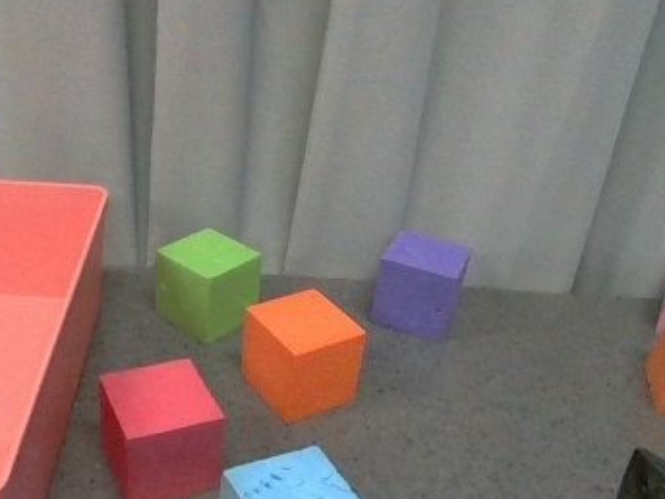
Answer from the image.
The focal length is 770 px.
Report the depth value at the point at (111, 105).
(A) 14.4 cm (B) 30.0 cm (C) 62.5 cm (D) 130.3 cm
C
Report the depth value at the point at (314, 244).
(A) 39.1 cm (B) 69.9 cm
B
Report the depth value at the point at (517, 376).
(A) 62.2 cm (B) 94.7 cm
A
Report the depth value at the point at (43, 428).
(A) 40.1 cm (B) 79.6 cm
A
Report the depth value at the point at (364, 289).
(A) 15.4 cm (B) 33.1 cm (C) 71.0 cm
C
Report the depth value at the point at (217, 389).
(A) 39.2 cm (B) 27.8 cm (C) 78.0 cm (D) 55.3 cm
D
